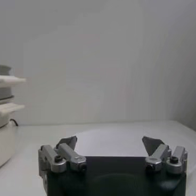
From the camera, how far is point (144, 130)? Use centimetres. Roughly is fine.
60 cm
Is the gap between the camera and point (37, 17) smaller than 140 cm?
yep
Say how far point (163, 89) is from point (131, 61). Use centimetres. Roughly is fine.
17 cm
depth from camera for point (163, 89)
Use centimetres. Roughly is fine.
72 cm
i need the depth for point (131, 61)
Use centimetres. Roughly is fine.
70 cm
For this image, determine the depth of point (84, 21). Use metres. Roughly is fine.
0.68 m
